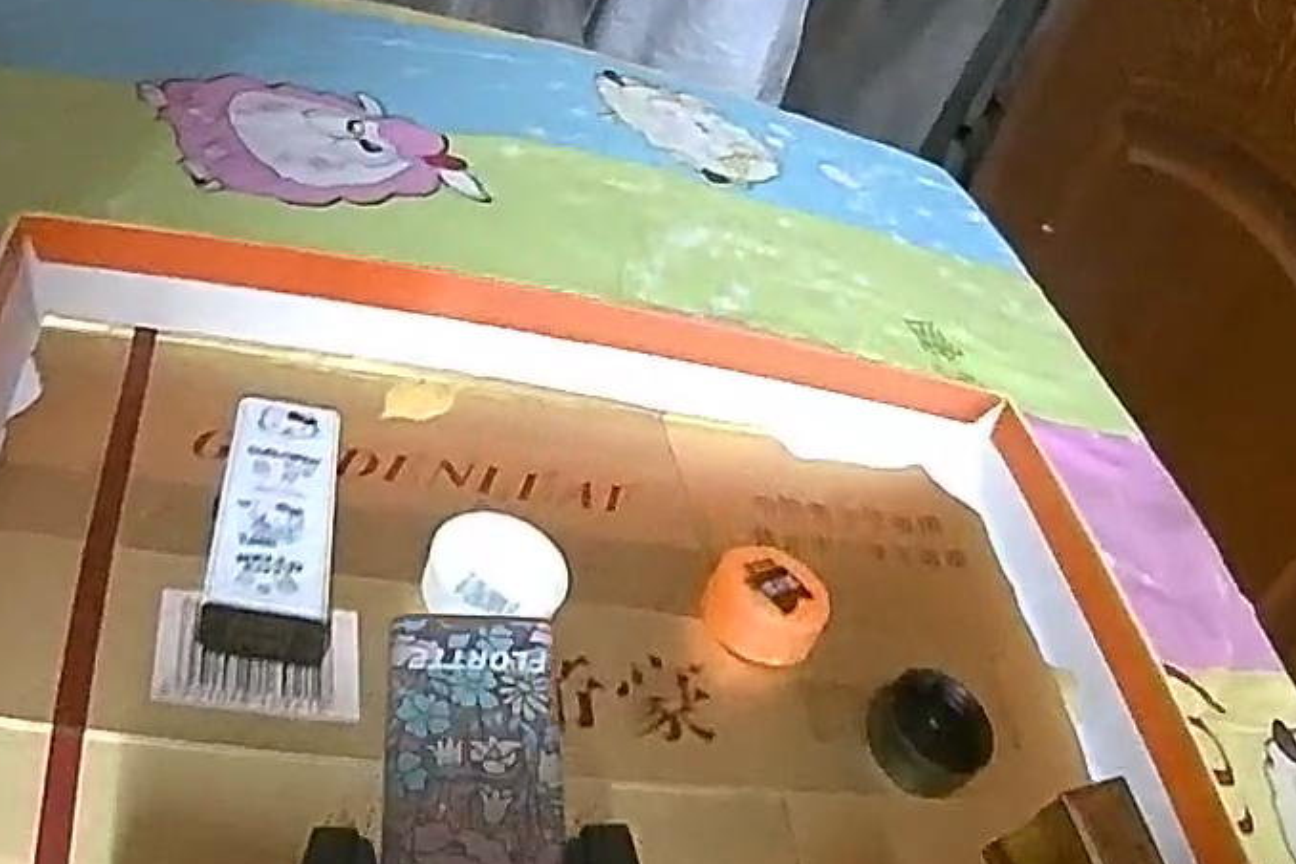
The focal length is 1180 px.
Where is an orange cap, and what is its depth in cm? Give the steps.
Pixel: (765, 603)
Edge pixels: (705, 582), (823, 632)
Span in the image = √((823 − 705)² + (632 − 582)²) = 128 px
Real span ≈ 3.0 cm
Distance = focal length × real span / span in the image = 1180 × 3.0 / 128 = 27.7 cm
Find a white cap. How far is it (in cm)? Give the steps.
Pixel: (497, 568)
Edge pixels: (424, 559), (567, 569)
Span in the image = √((567 − 424)² + (569 − 559)²) = 143 px
Real span ≈ 3.1 cm
Distance = focal length × real span / span in the image = 1180 × 3.1 / 143 = 25.6 cm
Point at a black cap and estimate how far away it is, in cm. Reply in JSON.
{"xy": [931, 729], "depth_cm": 25.5}
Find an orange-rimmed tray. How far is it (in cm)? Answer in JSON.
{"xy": [492, 301], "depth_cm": 30.8}
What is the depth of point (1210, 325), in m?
0.729
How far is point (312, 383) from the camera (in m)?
0.305
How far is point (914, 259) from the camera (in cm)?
49.9
